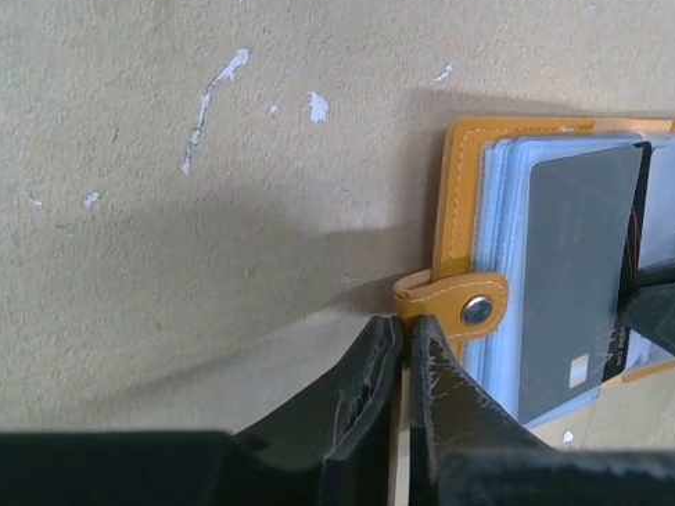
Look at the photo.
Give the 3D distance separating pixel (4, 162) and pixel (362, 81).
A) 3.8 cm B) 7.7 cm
B)
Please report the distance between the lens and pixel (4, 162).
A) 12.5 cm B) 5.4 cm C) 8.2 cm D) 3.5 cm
A)
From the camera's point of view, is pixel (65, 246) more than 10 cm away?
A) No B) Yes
B)
